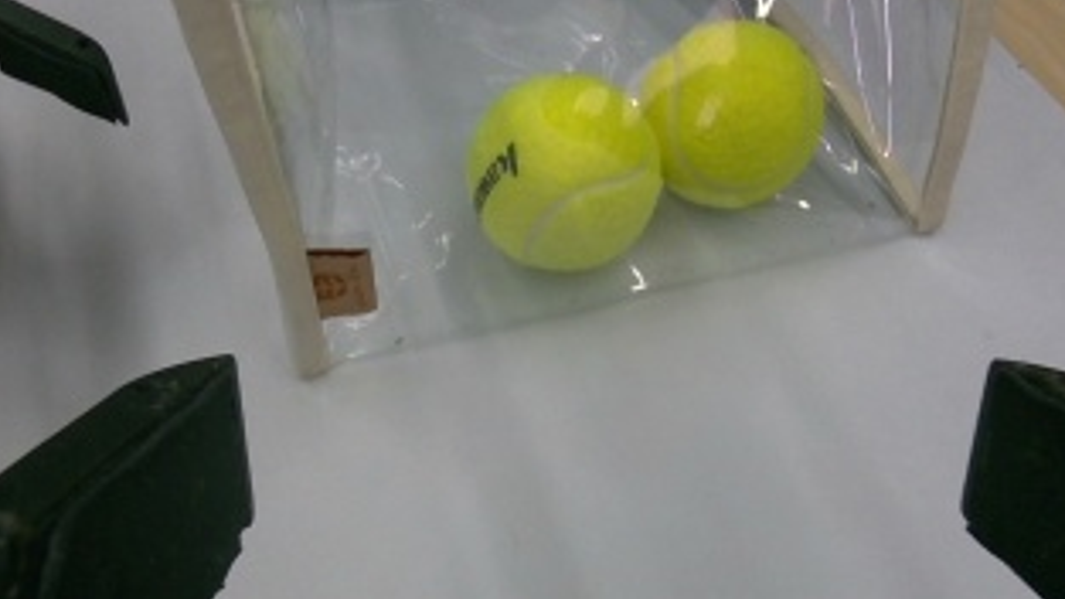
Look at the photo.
The breadth of the tennis ball seen at 563,165 is about 6 cm.
Judging by eye, the tennis ball seen at 563,165 is 23 cm from the camera.
